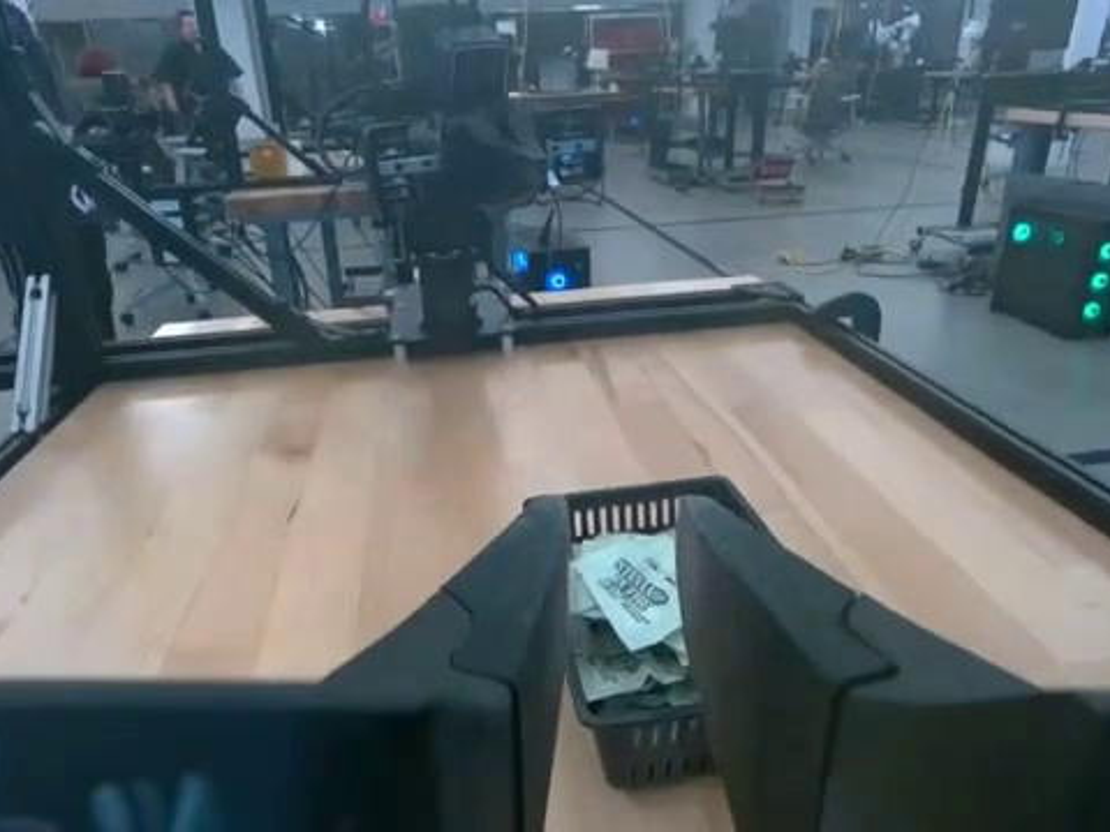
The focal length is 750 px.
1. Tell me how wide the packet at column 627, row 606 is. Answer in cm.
3.3 cm.
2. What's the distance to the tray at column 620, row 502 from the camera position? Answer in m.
0.399 m.
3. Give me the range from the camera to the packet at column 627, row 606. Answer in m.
0.322 m.
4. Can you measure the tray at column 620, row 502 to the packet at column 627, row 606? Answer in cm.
8.5 cm.
